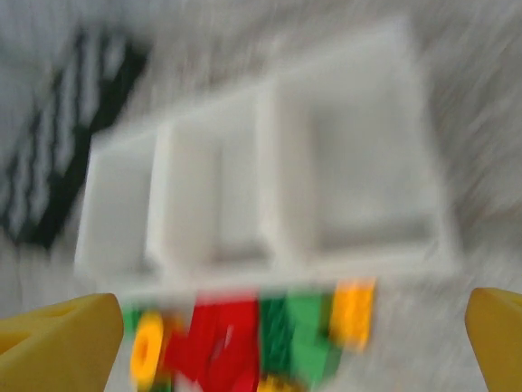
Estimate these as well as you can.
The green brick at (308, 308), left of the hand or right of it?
From what I can see, right.

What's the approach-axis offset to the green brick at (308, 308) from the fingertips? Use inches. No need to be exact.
5 in in the pointing direction.

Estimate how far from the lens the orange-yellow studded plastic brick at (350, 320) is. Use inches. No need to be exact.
About 11 in from the camera.

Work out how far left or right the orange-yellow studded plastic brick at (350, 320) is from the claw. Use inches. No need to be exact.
About 2 in to the right, I think.

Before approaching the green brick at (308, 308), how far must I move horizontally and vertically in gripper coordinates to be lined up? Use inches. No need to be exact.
It's 1 in to the right and 6 in down.

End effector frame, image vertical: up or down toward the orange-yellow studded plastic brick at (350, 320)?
Down, toward the orange-yellow studded plastic brick at (350, 320).

